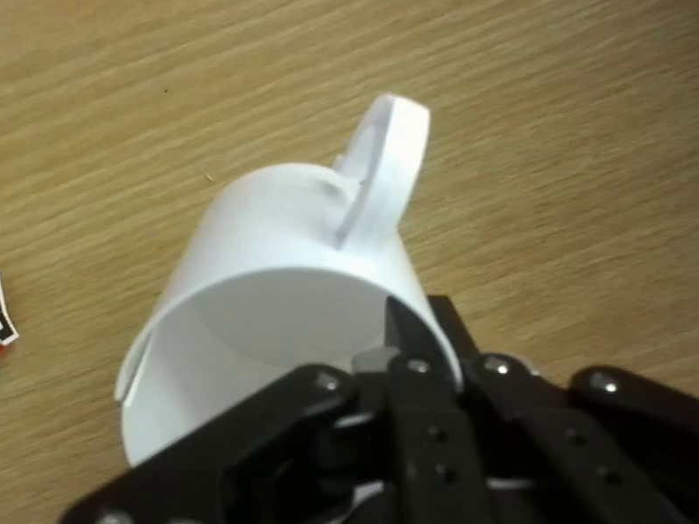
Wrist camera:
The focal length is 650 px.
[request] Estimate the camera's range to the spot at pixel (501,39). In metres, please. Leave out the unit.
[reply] 0.233
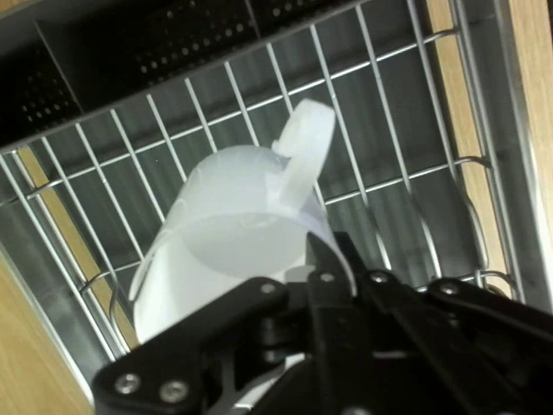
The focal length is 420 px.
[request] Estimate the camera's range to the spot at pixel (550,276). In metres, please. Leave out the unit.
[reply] 0.254
